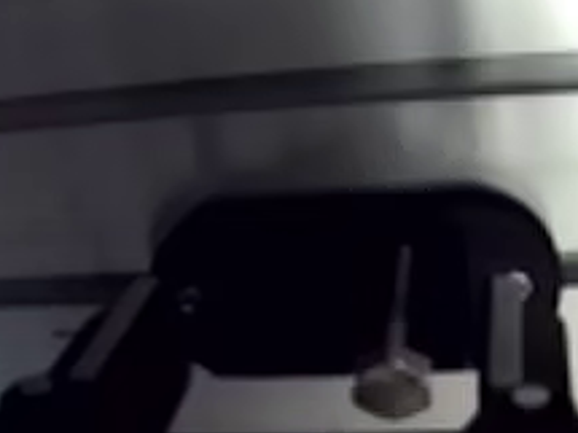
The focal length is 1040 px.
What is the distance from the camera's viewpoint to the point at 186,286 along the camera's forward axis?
0.26 metres

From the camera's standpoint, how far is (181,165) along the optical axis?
0.862ft

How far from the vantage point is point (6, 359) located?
0.30m

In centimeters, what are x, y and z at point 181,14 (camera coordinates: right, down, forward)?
(-2.7, -4.9, 24.9)

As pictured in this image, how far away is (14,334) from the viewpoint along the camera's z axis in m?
0.29

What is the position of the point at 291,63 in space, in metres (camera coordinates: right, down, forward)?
(0.000, -0.037, 0.247)

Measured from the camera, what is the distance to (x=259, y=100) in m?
0.26

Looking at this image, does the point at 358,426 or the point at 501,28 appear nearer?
the point at 501,28

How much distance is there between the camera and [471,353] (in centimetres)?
23.2

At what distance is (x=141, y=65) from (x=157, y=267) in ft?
0.17

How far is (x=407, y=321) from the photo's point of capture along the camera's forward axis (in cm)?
22.8

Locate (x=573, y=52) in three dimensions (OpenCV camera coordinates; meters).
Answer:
(0.066, -0.038, 0.232)

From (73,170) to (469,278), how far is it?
0.11 m

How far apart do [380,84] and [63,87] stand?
3.23 inches

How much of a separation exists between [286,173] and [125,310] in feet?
0.32

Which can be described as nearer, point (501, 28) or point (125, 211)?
point (501, 28)

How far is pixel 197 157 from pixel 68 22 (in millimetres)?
48

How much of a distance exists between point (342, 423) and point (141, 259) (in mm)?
70

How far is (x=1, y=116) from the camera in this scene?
0.900 ft

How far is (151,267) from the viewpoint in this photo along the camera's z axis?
0.27 m
